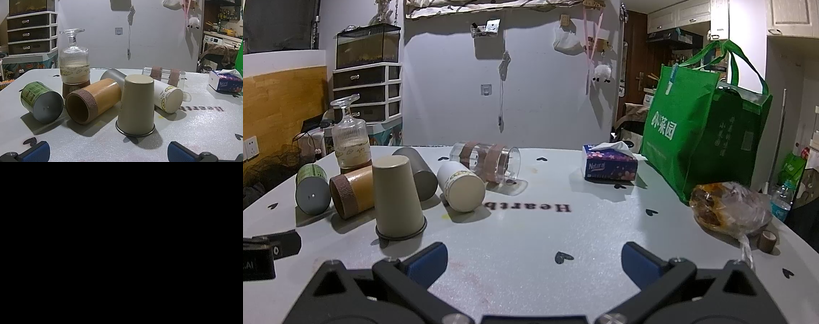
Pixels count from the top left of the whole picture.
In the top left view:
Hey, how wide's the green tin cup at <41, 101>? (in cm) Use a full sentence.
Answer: From the image, the width of the green tin cup at <41, 101> is estimated at 6.9 cm.
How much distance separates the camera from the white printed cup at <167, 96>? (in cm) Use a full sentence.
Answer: Relative to the camera, the white printed cup at <167, 96> sits at a depth of 39.9 cm.
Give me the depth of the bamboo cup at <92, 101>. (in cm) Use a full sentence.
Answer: The distance between the lens and the bamboo cup at <92, 101> is 35.6 cm.
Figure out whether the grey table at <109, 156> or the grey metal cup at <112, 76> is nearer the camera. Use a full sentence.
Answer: Looking at the grey metal cup at <112, 76> and the grey table at <109, 156>, what sits nearer the lens is the grey table.
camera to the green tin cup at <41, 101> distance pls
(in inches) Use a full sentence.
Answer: From the lens, the green tin cup at <41, 101> is about 13.9 in away.
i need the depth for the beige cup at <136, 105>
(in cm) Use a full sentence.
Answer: Measured from the camera, the beige cup at <136, 105> is 32.7 cm away.
